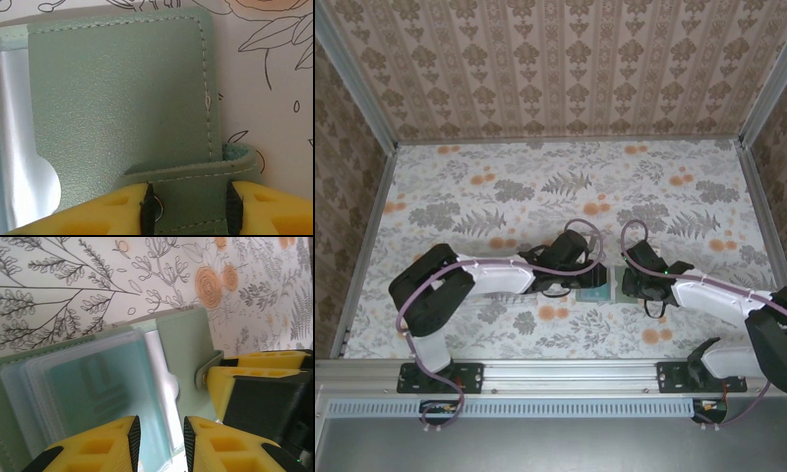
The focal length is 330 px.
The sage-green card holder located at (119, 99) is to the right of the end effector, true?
No

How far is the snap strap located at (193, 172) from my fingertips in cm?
Approximately 0.7 centimetres

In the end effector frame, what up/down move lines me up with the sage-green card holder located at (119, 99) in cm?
2.2 centimetres up

